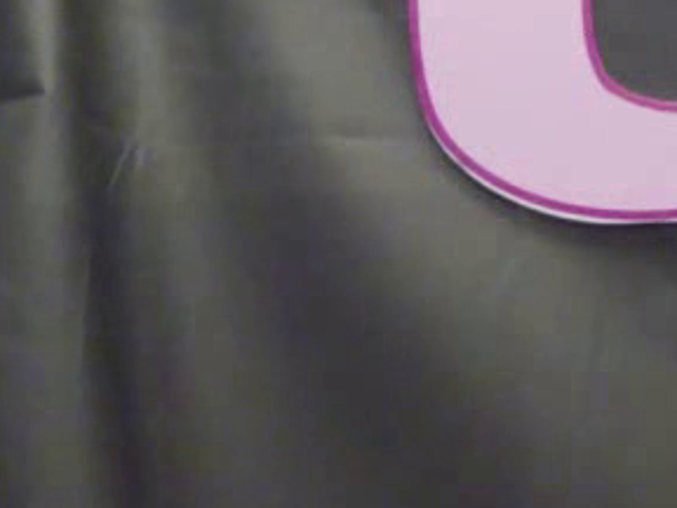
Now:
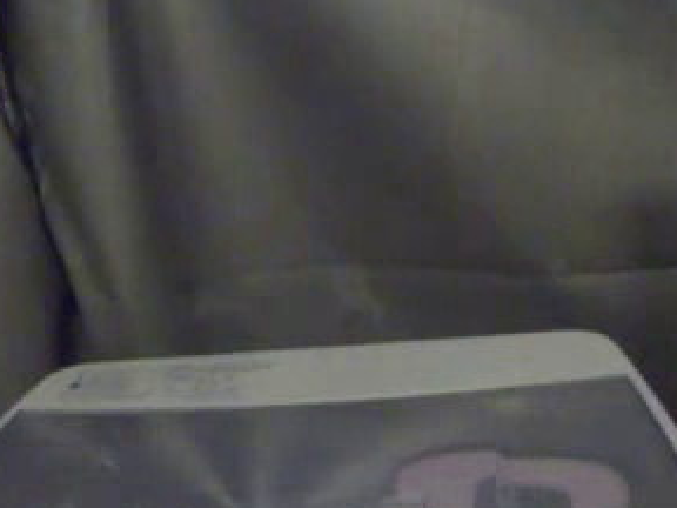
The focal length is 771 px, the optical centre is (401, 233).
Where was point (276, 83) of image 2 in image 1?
[322, 416]
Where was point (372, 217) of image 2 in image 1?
out of view
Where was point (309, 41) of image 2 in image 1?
[375, 362]
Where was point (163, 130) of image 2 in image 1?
[154, 460]
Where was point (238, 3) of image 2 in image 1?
[276, 296]
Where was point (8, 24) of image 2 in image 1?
out of view
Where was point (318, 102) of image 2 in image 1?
[381, 448]
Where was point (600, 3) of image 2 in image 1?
out of view
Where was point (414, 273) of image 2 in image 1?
out of view
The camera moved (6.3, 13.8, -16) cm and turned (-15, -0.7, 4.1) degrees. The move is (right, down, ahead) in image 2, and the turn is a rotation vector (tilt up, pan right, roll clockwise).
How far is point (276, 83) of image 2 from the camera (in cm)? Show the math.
In image 1: (322, 416)
Lens distortion: too large to triangulate
Depth ≈ 57.0 cm
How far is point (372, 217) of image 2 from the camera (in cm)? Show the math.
In image 1: out of view, so can't triangulate
Depth ≈ 59.9 cm
